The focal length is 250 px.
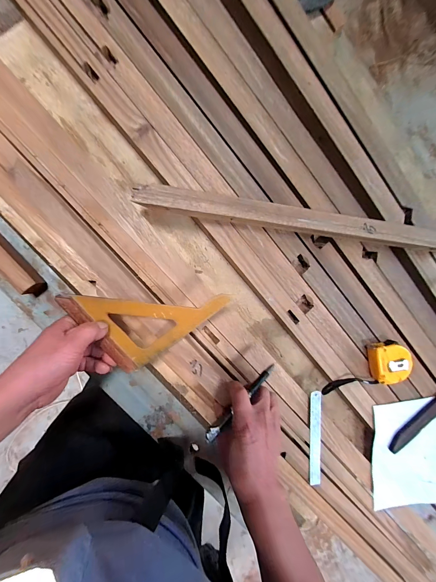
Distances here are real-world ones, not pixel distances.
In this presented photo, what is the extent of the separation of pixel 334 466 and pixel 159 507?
0.33 metres

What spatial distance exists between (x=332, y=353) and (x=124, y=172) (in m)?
0.47

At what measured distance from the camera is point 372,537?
475 millimetres

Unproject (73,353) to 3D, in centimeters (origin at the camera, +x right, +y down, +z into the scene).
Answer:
(-16.3, 7.0, 27.7)

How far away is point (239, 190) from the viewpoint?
39.3 cm

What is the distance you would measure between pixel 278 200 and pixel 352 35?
5.117 feet

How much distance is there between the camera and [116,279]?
13.19 inches

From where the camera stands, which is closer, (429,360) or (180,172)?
(180,172)

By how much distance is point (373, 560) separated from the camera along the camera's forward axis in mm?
479

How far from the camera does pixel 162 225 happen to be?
1.352 feet

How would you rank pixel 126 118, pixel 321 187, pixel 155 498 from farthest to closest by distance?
pixel 321 187
pixel 126 118
pixel 155 498

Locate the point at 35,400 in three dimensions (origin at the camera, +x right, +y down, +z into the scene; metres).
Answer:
(-0.196, 0.118, 0.264)

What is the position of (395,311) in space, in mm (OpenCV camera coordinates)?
(323, 37, 447)

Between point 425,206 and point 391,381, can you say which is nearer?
point 391,381

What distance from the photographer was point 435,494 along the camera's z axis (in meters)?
0.48

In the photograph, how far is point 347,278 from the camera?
16.76 inches

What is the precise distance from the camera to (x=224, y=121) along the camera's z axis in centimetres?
37.6

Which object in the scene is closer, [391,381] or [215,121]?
[215,121]

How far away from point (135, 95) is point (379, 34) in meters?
1.62

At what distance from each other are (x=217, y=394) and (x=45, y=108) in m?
0.50

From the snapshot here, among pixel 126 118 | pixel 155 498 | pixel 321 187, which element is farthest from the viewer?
pixel 321 187

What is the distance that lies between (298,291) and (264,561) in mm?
349

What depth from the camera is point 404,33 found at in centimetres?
130.5
